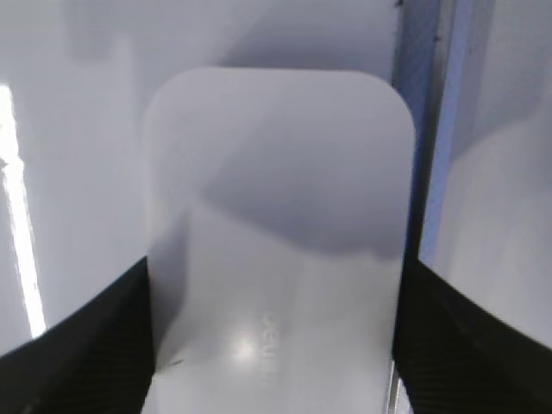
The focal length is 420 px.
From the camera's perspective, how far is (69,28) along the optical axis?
12.2 cm

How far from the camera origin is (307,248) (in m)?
0.101

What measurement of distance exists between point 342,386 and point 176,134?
76 millimetres

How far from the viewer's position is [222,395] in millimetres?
110

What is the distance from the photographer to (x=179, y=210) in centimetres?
9.9

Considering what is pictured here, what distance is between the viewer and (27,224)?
14.2 centimetres

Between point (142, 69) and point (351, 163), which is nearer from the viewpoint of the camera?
point (351, 163)

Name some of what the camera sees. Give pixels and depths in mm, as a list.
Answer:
- eraser (276, 197): 99 mm

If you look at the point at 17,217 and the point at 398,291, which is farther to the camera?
the point at 17,217

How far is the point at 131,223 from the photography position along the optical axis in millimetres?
142

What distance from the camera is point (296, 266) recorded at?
4.02 inches

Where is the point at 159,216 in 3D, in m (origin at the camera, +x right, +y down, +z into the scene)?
(-0.028, 0.006, 0.100)

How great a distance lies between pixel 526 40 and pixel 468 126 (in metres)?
0.028

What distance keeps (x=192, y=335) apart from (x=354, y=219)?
0.050 metres

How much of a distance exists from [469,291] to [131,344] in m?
0.115

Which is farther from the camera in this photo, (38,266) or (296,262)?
(38,266)

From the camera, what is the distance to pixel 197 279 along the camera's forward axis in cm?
10.3

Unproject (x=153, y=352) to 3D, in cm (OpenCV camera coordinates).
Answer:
(-3.2, 4.1, 10.9)
